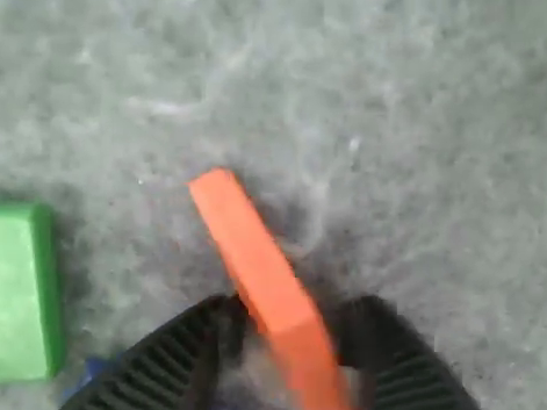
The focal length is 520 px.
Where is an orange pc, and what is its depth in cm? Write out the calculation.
Location: (253, 247)
Edge pixels: (269, 341), (320, 316)
Span in the image = sqrt((320 - 269)**2 + (341 - 316)**2) = 57 px
Physical span ~ 1.2 cm
Distance = focal length * physical span / span in the image = 520 * 1.2 / 57 = 10.9 cm
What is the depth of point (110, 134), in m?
0.10
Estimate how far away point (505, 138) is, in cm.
11.6
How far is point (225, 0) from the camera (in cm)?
10.2
